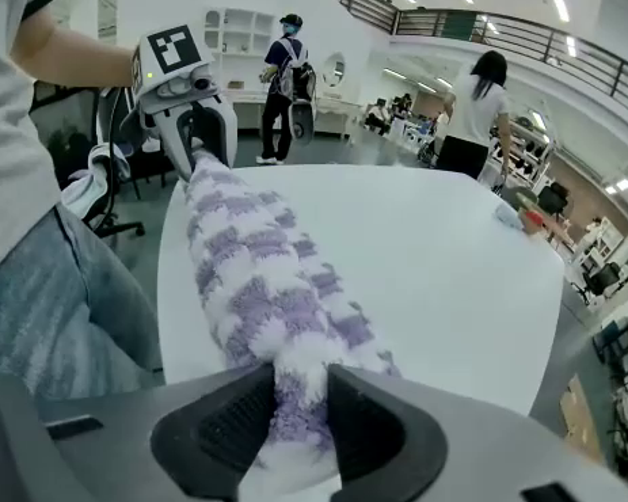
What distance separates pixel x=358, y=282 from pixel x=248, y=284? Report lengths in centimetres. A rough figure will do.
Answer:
16 cm.
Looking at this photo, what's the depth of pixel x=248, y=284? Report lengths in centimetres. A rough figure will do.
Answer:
12 cm.
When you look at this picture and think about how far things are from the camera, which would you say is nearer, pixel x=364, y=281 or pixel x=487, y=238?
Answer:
Pixel x=364, y=281.
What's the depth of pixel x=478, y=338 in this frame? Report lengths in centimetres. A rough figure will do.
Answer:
22 cm.
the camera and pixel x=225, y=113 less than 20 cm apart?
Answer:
No.
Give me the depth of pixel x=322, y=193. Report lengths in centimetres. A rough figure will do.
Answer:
40 cm.
